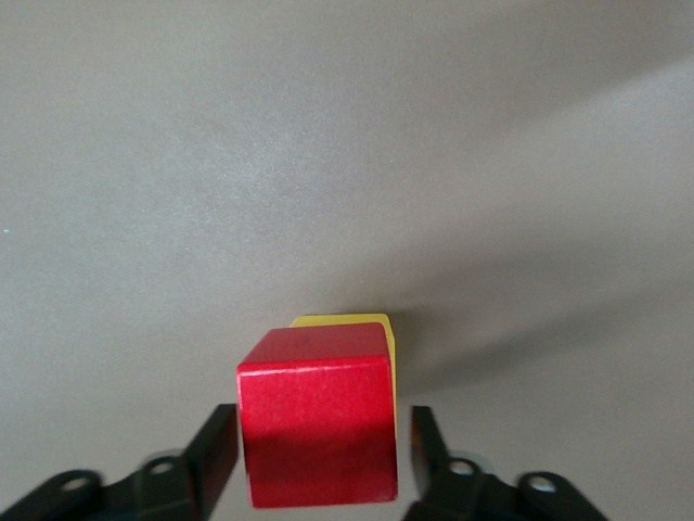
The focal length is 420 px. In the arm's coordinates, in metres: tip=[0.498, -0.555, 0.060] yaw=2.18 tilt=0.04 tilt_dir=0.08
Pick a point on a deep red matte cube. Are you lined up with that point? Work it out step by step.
Deep red matte cube: at (315, 384)
Spot straight below the gripper: (324, 424)
Gap right in the image ≈ 0.001 m
Gap up in the image ≈ 0.029 m
Image right, in the arm's axes = (cos(yaw), sin(yaw)) = (cos(2.18), sin(2.18)) = (-0.572, 0.820)
Image up, in the arm's axes = (-sin(yaw), cos(yaw)) = (-0.820, -0.572)
Move = gap right × image right + gap up × image up = 0.001 × (-0.572, 0.820) + 0.029 × (-0.820, -0.572) = (-0.024, -0.016) m
New position = tip + move = (0.498, -0.555) + (-0.024, -0.016) = (0.474, -0.571) m
Length of the move = √((-0.024)² + (-0.016)²) = 0.029 m
Lined up (within 0.02 m)? 0.029 ≥ 0.02, so no
